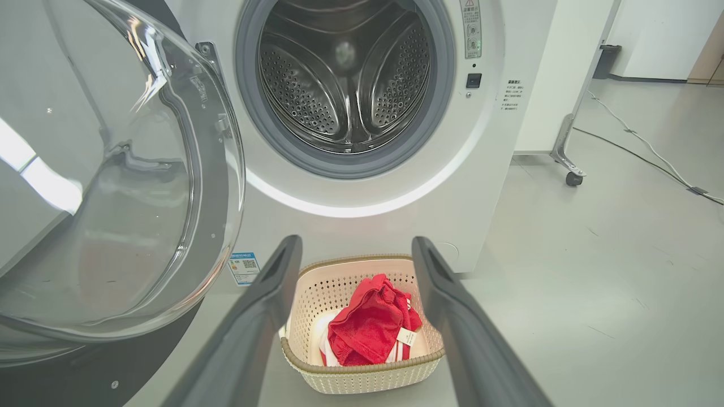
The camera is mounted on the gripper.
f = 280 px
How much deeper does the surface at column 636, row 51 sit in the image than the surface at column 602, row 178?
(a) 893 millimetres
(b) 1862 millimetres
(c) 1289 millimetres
c
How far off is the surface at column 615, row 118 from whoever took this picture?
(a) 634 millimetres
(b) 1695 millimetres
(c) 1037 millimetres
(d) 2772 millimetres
b
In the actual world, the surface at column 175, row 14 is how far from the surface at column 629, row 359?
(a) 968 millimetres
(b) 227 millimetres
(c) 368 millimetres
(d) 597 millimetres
a
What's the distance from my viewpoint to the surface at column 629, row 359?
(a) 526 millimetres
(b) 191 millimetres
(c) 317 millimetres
a
